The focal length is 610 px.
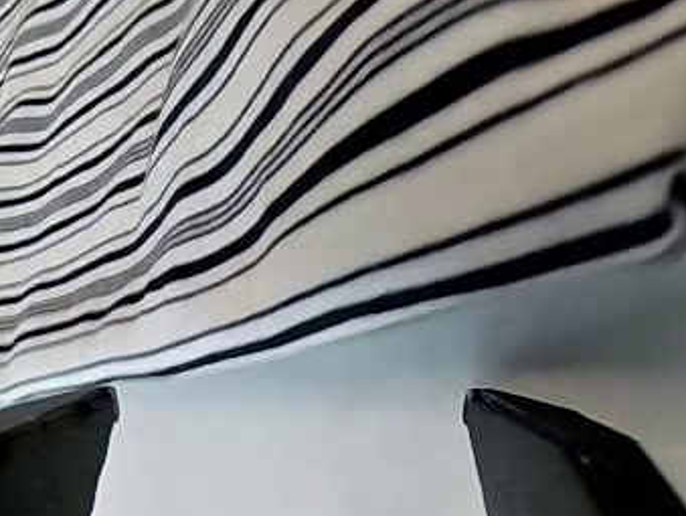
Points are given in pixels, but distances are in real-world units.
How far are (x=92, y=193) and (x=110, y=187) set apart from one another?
1.1 centimetres

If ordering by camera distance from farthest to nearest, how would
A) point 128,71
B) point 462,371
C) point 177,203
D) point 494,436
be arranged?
1. point 128,71
2. point 177,203
3. point 462,371
4. point 494,436

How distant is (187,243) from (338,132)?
0.048 m

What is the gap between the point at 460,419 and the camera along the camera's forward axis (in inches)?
4.23

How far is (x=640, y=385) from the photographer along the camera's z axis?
0.087m

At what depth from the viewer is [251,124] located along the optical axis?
0.129 metres

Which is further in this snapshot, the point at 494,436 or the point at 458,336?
the point at 458,336

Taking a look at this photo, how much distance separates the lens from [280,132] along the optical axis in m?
0.120

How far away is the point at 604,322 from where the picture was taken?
91 millimetres

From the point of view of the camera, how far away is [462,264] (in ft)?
0.289

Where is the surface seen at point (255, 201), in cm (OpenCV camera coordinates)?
(-1.7, -1.0, 12.0)

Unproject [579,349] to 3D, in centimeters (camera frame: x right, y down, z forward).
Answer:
(3.5, 1.4, 9.2)

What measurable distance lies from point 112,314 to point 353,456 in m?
0.079

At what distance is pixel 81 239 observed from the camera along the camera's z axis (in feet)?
0.589

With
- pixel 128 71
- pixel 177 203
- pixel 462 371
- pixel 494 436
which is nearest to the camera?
pixel 494 436

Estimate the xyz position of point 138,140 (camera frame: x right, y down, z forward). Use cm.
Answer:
(-5.6, -3.1, 17.4)

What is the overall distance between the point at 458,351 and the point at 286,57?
0.065m

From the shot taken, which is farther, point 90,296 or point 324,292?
point 90,296

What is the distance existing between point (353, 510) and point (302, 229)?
5.3 centimetres

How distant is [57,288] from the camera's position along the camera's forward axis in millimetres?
181

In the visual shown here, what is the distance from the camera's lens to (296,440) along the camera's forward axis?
121mm

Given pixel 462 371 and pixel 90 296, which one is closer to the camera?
pixel 462 371
